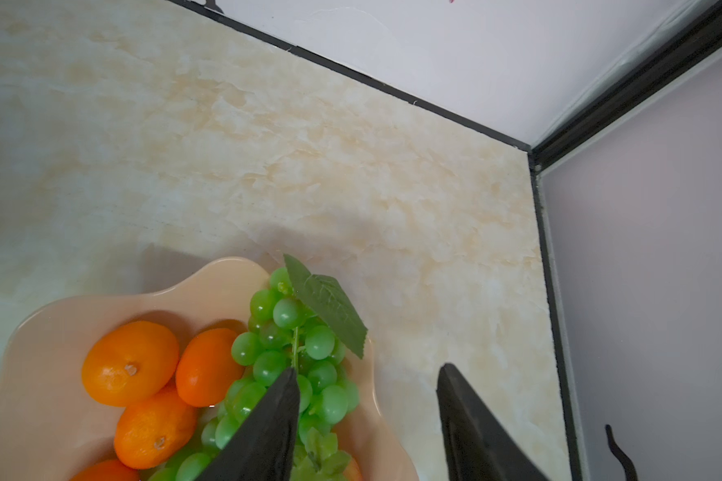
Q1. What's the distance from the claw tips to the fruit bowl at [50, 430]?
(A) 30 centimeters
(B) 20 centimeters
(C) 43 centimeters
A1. B

